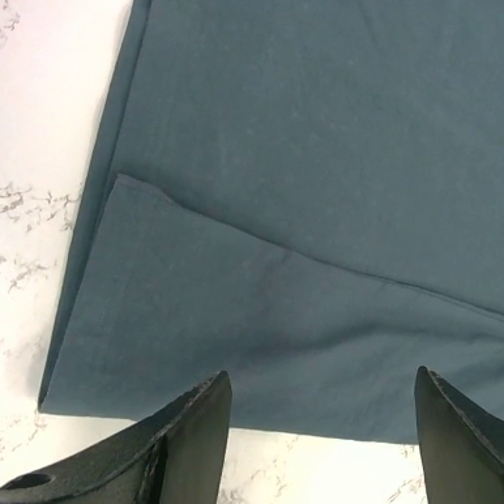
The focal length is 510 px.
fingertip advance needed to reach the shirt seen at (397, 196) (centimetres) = 21
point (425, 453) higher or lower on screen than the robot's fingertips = lower
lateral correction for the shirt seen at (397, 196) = right
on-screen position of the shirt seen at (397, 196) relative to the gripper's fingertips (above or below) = above
